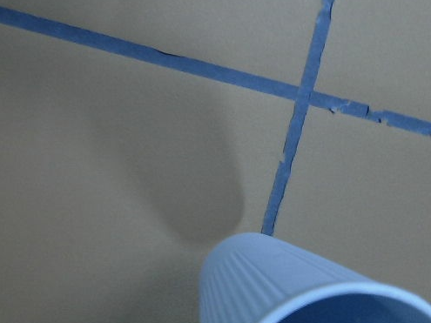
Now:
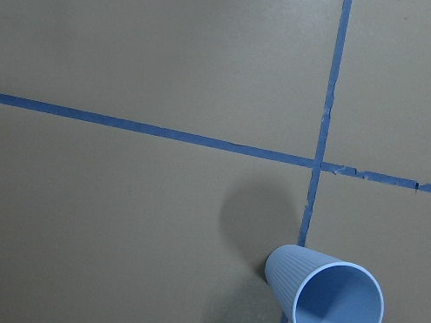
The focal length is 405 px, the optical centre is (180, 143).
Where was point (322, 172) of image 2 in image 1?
[312, 109]
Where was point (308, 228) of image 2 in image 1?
[283, 198]
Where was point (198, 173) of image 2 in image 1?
[100, 99]
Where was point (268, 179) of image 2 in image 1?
[220, 115]
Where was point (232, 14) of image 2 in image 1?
out of view
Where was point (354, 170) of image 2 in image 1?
[366, 107]
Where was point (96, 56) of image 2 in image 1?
out of view
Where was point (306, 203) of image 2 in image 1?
[282, 158]
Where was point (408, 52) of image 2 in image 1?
out of view
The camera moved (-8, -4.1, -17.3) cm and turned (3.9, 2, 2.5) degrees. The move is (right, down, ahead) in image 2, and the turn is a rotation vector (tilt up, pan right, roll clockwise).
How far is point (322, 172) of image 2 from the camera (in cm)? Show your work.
In image 1: (312, 109)
Lens distortion: small
With the camera's turn undone = (312, 109) rotated by (-3.9, -2, -2.5) degrees = (295, 132)
Shift in y = 132 − 172 = -40 px
Pixels from centre = 132 − 143 = -11 px
Depth = (focal length × move down − pixels from centre × move ahead) / shift = (405 × (-4.1) − (-11) × (-17.3)) / (-40) = (-1660.5 − 190.3) / (-40) = -1850.8 / (-40) = 46.3 cm
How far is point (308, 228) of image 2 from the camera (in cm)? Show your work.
In image 1: (283, 198)
Lens distortion: small
With the camera's turn undone = (283, 198) rotated by (-3.9, -2, -2.5) degrees = (272, 222)
Shift in x = 272 − 308 = -36 px
Pixels from centre = 272 − 180 = 92 px
Depth = (focal length × move right − pixels from centre × move ahead) / shift = (405 × (-8) − 92 × (-17.3)) / (-36) = (-3240 − (-1591.6)) / (-36) = -1648.4 / (-36) = 45.8 cm
